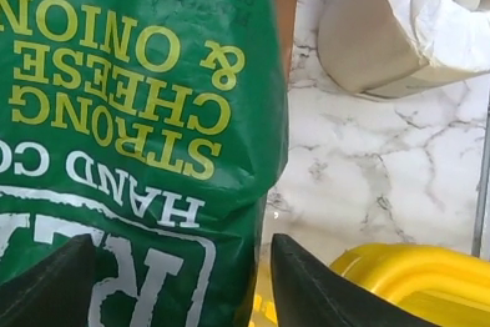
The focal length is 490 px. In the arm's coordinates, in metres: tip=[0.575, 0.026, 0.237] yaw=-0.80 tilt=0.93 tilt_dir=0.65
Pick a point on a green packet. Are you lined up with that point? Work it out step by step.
Green packet: at (48, 64)
Going straight down, the gripper lands at: (180, 244)
Offset right in the image ≈ -0.038 m
Offset up in the image ≈ 0.050 m
Image right, in the arm's axes = (cos(yaw), sin(yaw)) = (cos(-0.80), sin(-0.80)) = (0.697, -0.717)
Image up, in the arm's axes = (-sin(yaw), cos(yaw)) = (0.717, 0.697)
Move = offset right × image right + offset up × image up = -0.038 × (0.697, -0.717) + 0.050 × (0.717, 0.697) = (0.009, 0.062) m
Target = tip + move = (0.575, 0.026) + (0.009, 0.062) = (0.584, 0.088) m
Distance to move = √(0.009² + 0.062²) = 0.063 m
Lined up (within 0.02 m)? 0.063 ≥ 0.02, so no
